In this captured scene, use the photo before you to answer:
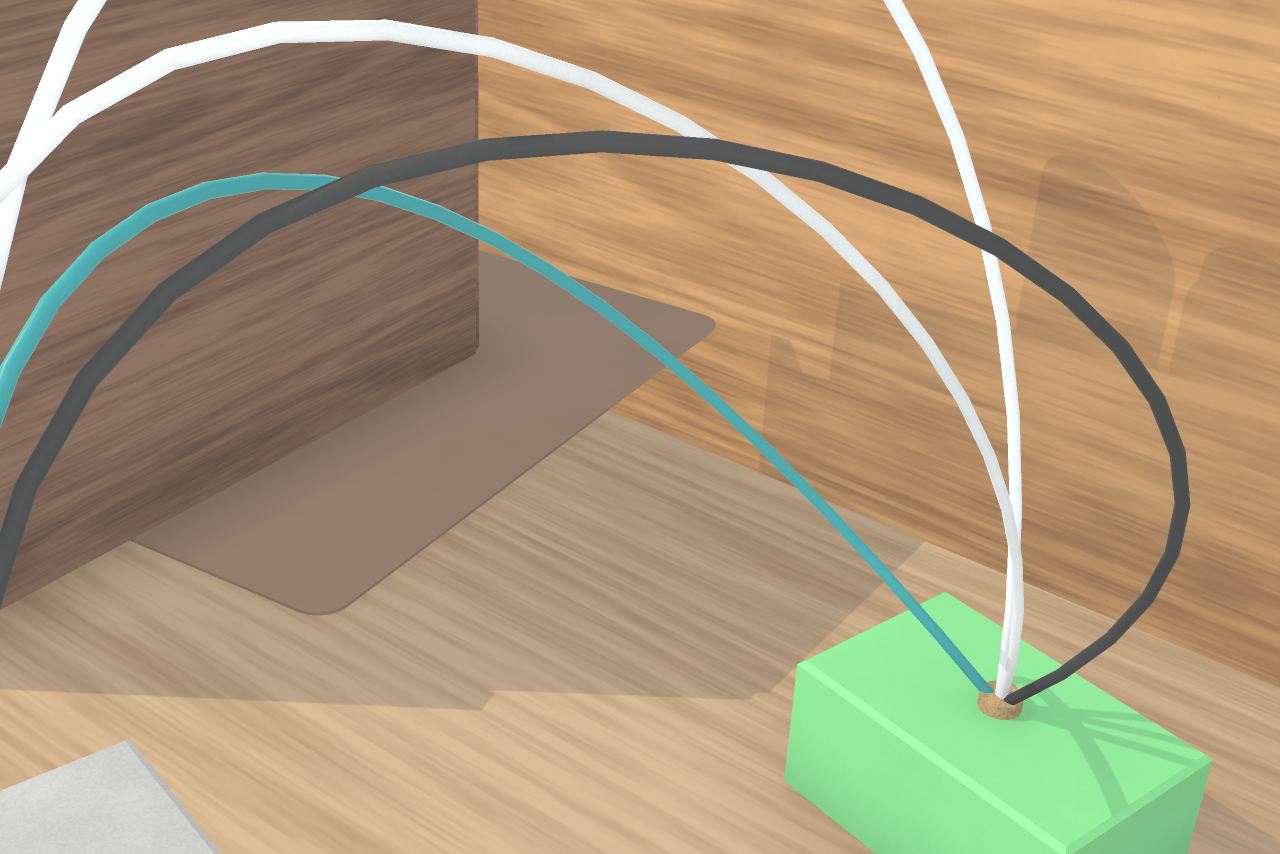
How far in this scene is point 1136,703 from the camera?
647 mm

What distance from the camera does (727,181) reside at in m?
1.179

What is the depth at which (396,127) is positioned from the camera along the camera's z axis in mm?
772

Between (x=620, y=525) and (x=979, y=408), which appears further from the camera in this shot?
(x=979, y=408)

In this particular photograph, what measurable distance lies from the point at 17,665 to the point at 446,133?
0.322 m

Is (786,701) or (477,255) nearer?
(786,701)

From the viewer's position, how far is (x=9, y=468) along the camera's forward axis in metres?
0.646

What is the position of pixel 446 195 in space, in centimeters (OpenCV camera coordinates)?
(-9.6, -11.4, 81.9)

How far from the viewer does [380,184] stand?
286 millimetres

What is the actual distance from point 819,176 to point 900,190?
0.062 feet

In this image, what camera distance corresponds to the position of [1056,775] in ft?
1.715

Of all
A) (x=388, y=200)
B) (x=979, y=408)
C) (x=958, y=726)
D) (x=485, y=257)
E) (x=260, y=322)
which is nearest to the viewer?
(x=388, y=200)

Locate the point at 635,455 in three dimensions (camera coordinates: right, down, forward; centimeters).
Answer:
(-0.2, 1.4, 79.8)

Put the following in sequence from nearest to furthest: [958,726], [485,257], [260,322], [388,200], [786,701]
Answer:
[388,200], [958,726], [786,701], [260,322], [485,257]

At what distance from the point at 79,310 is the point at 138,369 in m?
0.043

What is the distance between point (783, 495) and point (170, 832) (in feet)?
1.528

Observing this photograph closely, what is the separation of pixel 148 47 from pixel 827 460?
2.248 ft

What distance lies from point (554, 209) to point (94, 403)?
660 millimetres

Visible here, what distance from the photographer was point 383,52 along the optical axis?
29.48 inches

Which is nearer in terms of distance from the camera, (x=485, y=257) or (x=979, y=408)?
(x=485, y=257)

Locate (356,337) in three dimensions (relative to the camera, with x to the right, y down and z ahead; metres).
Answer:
(-0.136, -0.043, 0.796)

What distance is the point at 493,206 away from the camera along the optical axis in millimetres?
1333

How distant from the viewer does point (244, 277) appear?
720mm
